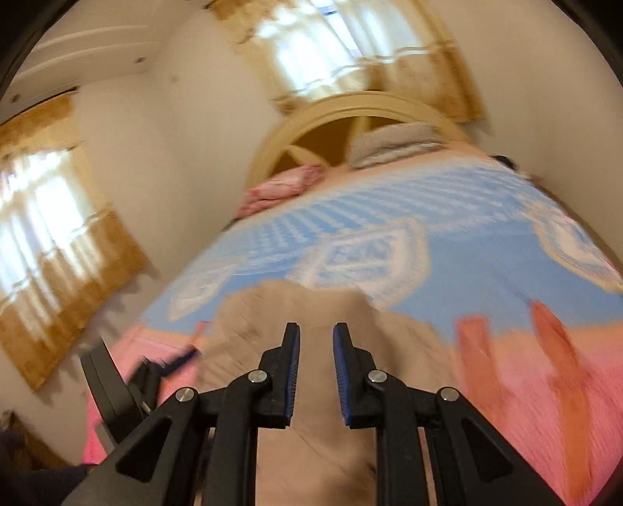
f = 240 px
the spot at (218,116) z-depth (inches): 68
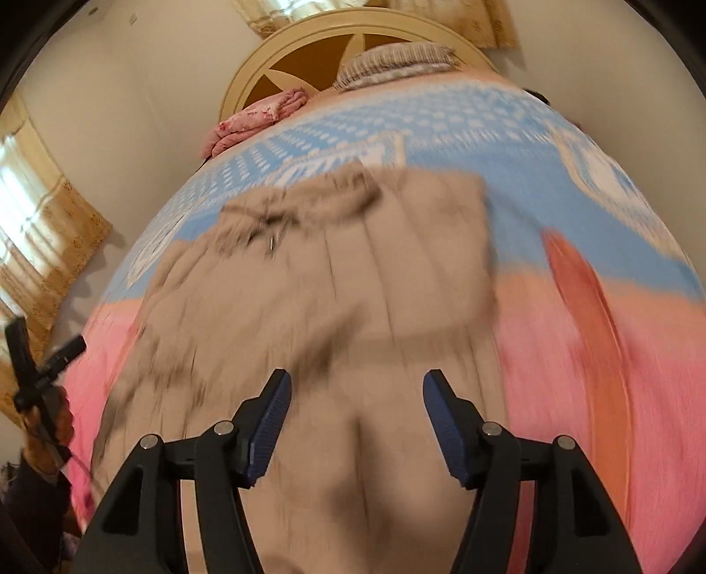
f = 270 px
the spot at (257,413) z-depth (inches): 3
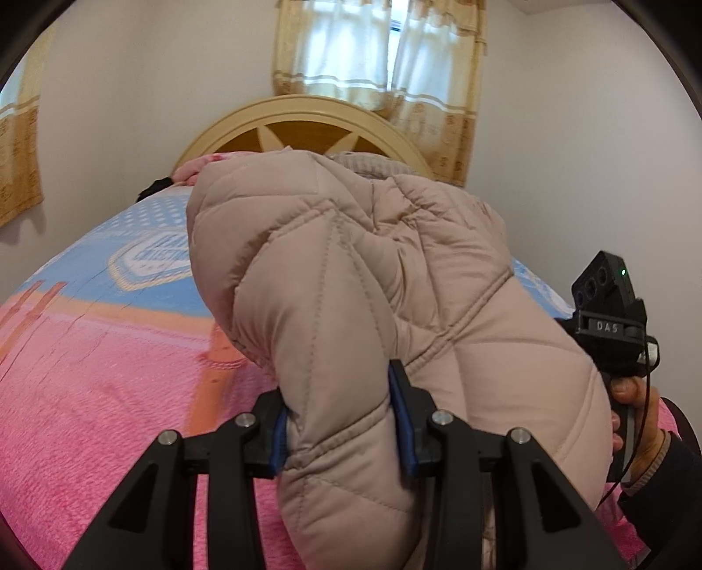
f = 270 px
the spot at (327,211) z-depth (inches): 4
